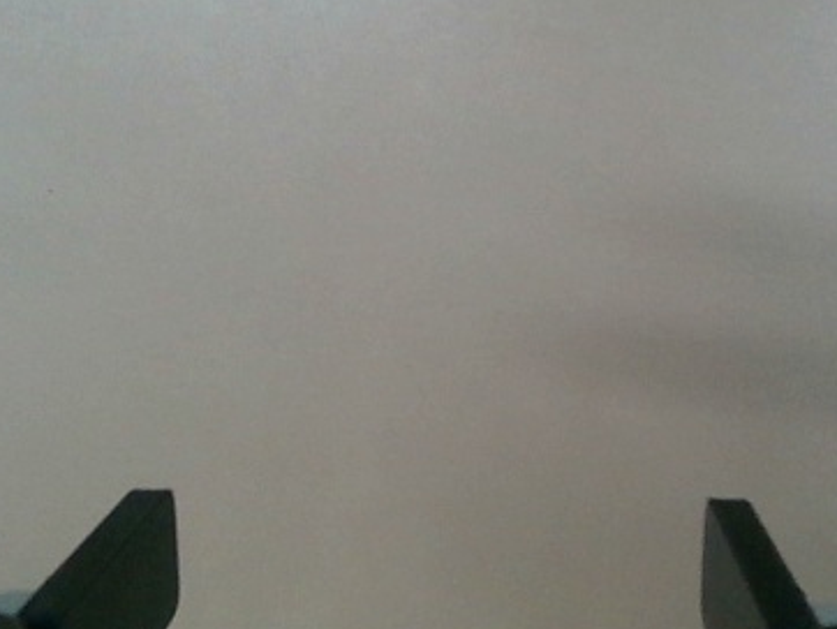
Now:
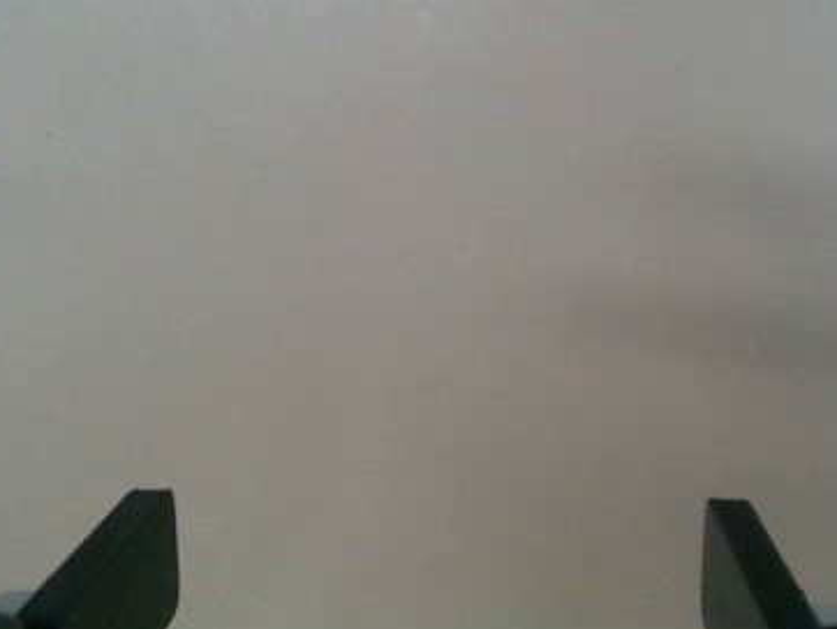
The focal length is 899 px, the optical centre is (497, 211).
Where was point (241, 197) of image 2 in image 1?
[238, 254]
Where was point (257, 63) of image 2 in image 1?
[257, 124]
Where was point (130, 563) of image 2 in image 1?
on the gripper
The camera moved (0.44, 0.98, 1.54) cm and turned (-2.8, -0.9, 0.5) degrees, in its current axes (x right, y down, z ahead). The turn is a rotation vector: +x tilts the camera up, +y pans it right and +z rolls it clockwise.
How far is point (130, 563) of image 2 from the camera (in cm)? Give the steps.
Match in image 1: it moves with the camera, so can't triangulate
Depth by eye ~ 13.2 cm
